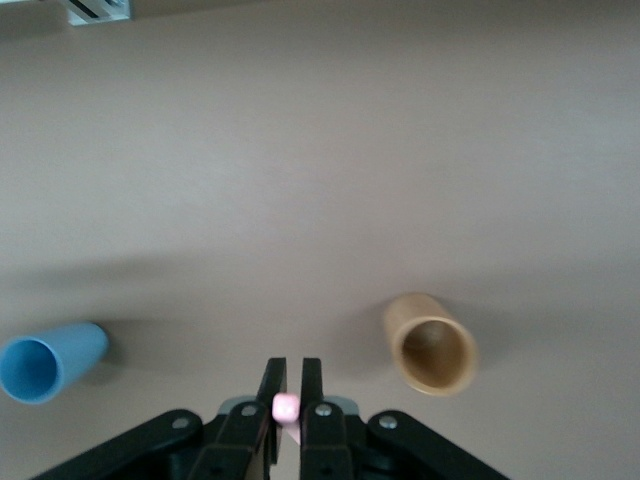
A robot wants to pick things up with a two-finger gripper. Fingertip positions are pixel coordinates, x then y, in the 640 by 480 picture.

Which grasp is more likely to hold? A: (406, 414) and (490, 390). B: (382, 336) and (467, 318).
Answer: B

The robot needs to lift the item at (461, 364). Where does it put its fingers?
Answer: [[383, 335], [444, 302]]

